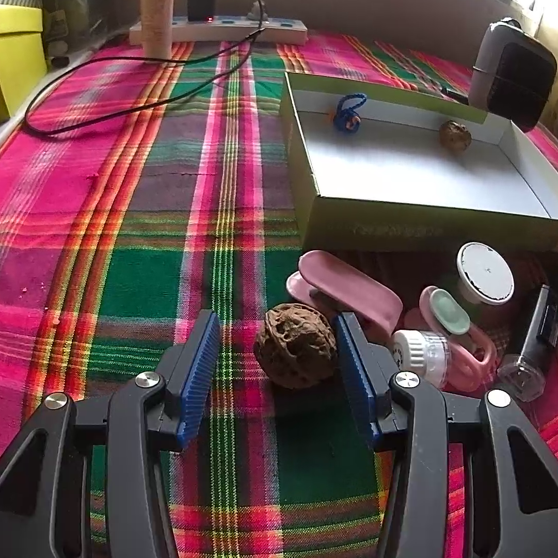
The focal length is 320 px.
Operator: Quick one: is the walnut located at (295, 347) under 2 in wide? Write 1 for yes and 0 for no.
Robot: 1
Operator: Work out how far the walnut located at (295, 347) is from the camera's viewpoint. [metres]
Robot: 0.104 m
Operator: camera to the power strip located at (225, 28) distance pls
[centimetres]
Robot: 36.3 cm
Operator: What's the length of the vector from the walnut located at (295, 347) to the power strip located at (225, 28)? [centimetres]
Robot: 42.2 cm
